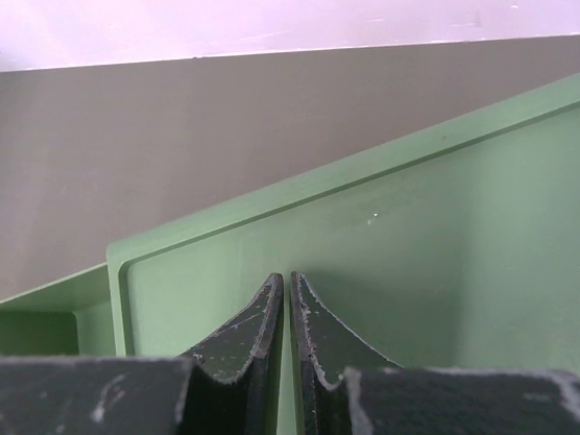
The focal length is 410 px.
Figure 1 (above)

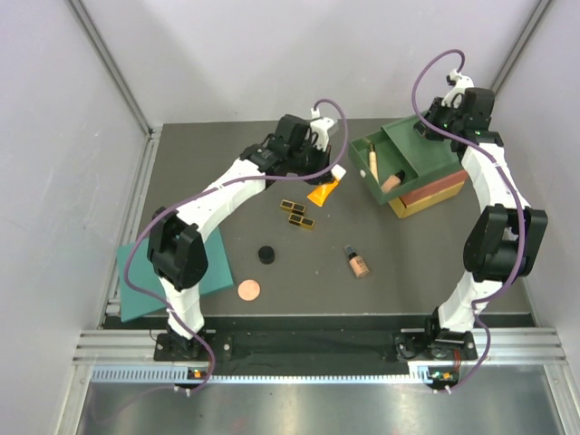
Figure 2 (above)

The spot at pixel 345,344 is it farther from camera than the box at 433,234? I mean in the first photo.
No
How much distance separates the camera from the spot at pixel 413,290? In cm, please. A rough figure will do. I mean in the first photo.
14
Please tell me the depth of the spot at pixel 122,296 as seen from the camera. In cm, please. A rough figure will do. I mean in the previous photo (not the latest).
17
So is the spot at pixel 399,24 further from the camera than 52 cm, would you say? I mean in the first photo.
No
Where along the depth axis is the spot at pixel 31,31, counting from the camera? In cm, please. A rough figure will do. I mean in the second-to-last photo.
51
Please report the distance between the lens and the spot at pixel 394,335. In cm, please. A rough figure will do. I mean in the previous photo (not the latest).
14
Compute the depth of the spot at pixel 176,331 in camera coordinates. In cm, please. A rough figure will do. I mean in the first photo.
16
